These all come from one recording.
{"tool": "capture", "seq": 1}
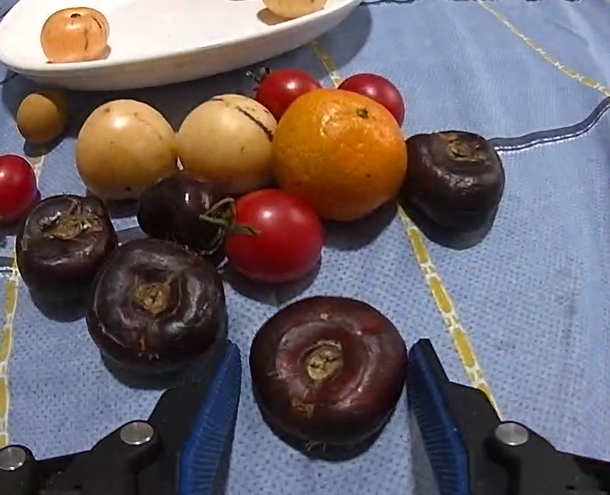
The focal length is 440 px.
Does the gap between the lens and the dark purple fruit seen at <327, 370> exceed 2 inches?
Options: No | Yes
Yes
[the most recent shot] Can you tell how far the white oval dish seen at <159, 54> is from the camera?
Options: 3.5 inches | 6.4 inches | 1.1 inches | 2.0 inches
6.4 inches
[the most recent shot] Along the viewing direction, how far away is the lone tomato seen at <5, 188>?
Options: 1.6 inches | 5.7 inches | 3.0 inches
5.7 inches
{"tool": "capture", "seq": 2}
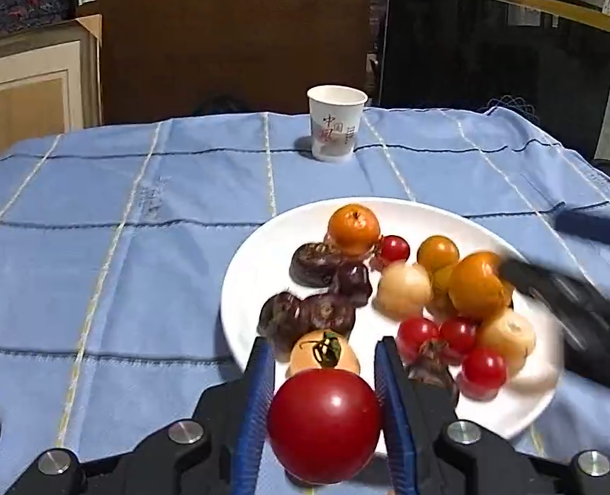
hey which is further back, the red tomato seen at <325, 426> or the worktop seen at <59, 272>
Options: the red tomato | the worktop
the worktop
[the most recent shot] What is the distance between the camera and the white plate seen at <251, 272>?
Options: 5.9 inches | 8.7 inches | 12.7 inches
12.7 inches
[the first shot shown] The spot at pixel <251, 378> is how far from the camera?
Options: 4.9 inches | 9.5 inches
4.9 inches
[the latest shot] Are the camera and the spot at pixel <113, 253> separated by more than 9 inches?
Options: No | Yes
Yes
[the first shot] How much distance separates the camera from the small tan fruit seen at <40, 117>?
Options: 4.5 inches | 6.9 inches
6.9 inches
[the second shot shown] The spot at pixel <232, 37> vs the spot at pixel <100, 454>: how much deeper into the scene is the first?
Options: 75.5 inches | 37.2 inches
37.2 inches
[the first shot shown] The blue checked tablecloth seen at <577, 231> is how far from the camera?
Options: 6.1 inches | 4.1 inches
6.1 inches
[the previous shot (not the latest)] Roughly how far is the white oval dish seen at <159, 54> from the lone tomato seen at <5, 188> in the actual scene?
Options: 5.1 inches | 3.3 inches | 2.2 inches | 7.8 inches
3.3 inches
